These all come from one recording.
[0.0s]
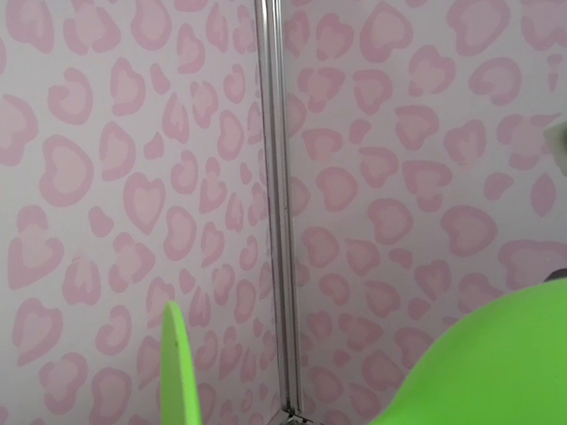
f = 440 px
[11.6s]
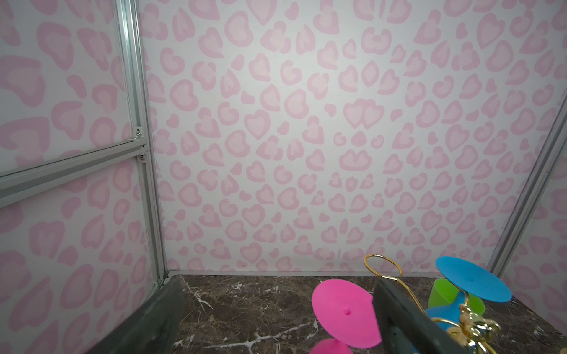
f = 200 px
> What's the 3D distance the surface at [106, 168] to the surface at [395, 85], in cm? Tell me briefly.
Around 74.9 cm, point to point.
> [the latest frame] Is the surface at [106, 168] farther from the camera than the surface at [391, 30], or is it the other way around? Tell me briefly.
The surface at [391, 30] is deeper.
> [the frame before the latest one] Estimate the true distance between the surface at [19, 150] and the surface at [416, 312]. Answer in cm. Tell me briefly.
I'd say 63.6 cm.
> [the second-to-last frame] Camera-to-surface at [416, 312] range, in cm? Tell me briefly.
Around 77.1 cm.
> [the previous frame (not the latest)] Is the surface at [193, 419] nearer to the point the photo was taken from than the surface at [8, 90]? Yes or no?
Yes
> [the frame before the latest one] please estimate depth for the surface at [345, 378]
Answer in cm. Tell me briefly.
Somewhere near 85.7 cm.
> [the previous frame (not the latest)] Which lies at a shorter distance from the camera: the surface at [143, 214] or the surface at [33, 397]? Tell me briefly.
The surface at [33, 397] is in front.
